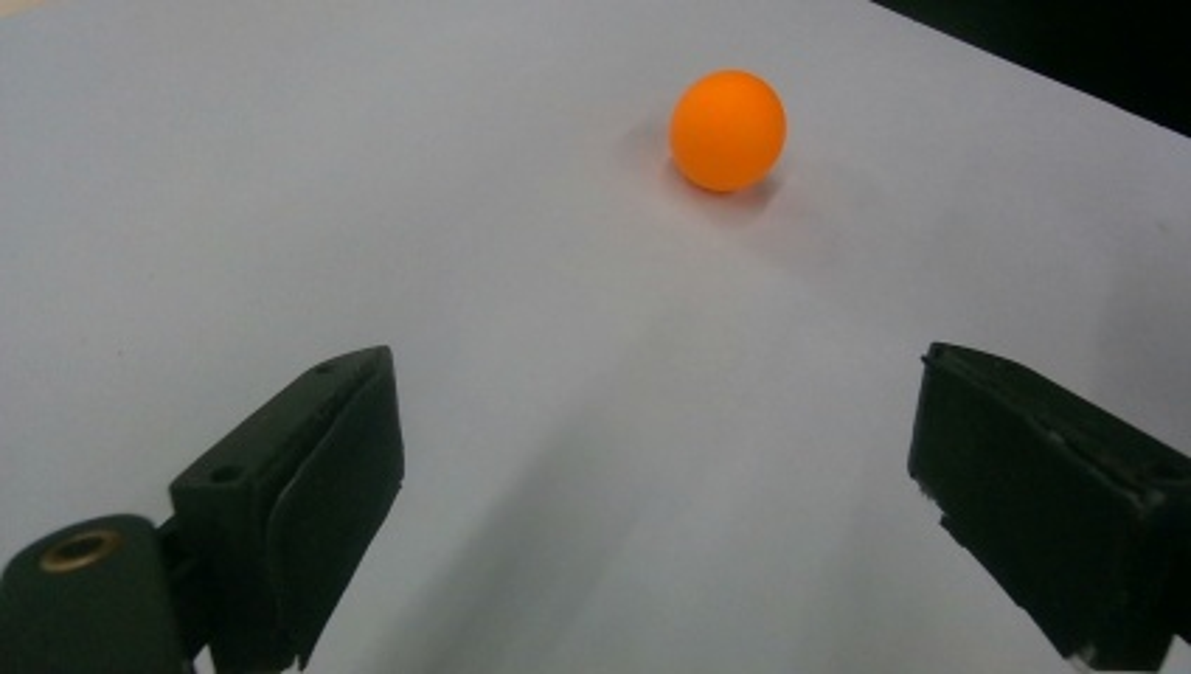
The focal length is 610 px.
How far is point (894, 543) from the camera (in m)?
0.156
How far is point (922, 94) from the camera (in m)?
0.283
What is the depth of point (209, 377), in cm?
15.5
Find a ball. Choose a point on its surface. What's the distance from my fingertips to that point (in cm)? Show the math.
Where the fingertips would meet: pixel (648, 377), depth ≈ 11.4 cm
Ball: pixel (728, 133), depth ≈ 19.8 cm
Ahead = object depth - fingertip depth = 19.8 - 11.4 = 8.4 cm
Right of the fingertips ≈ 3.4 cm
Down from the fingertips ≈ -7.4 cm
Straight-line distance = √(ahead² + right² + down²) = √(8.4² + 3.4² + (-7.4)²) = 11.7 cm
